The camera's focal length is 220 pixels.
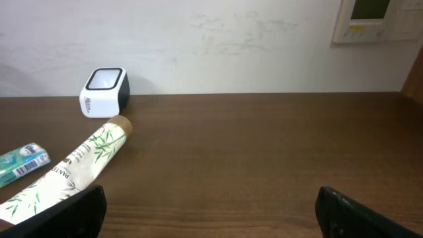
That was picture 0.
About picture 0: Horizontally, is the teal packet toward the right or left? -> Left
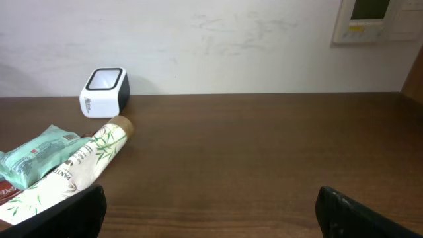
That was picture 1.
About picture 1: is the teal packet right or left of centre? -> Left
